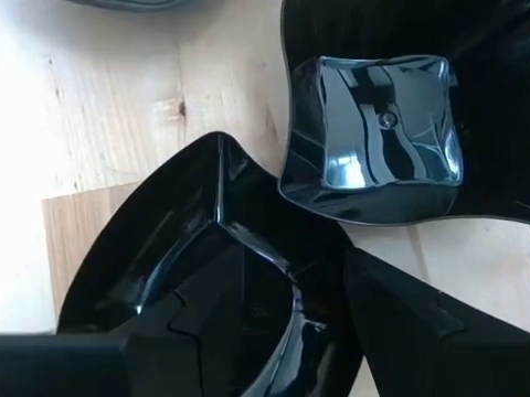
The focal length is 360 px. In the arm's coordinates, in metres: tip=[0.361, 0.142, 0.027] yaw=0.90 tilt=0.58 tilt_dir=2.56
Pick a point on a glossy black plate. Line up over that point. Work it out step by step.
Glossy black plate: at (208, 207)
Spot straight below the gripper: (292, 262)
Error right in the picture ~ -0.029 m
Error up in the picture ~ 0.018 m
Picture right, in the arm's axes = (cos(yaw), sin(yaw)) = (cos(0.90), sin(0.90)) = (0.622, 0.783)
Picture up, in the arm's axes = (-sin(yaw), cos(yaw)) = (-0.783, 0.622)
Move = error right * picture right + error up * picture up = -0.029 * (0.622, 0.783) + 0.018 * (-0.783, 0.622) = (-0.032, -0.012) m
Goal = tip + move = (0.361, 0.142) + (-0.032, -0.012) = (0.329, 0.130) m
Length of the move = sqrt((-0.032)**2 + (-0.012)**2) = 0.034 m
Already lined up (within 0.02 m)? 0.034 >= 0.02, so no
